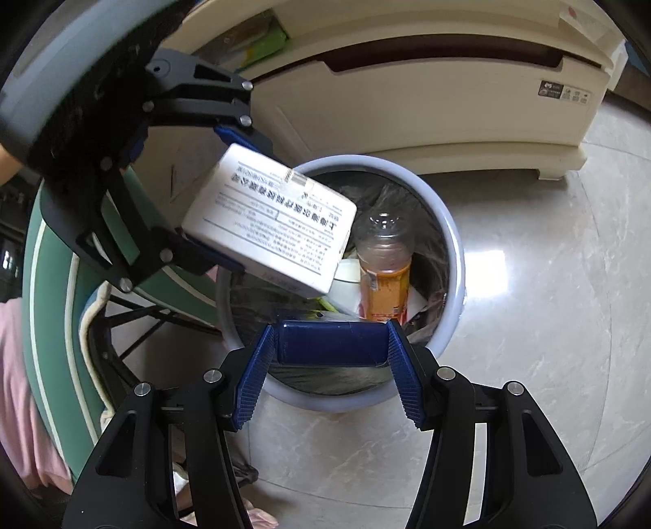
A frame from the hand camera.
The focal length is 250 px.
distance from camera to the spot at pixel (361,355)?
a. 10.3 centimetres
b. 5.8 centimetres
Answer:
a
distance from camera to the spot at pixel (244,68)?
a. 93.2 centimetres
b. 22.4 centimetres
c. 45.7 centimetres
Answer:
b
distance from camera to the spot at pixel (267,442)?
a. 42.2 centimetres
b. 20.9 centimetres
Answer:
a
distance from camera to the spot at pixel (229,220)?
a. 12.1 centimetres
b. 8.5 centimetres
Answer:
a
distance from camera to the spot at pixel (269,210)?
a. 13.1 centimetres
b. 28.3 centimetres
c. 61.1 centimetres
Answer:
a
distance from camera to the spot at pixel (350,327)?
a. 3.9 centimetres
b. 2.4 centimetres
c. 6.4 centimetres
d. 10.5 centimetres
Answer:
d
